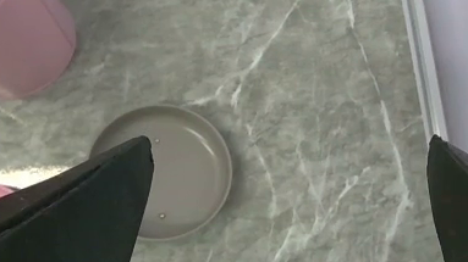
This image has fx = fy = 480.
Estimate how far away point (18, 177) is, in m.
0.38
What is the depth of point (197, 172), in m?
0.40
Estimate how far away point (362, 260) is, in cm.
42.0
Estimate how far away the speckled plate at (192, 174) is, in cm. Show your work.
Physical size ≈ 11.0 cm
Edges: (135, 110), (203, 224)
Size in the image = √((203 − 135)² + (224 − 110)²) = 133 px
Depth = focal length × physical size / size in the image = 480 × 11.0 / 133 = 39.7 cm
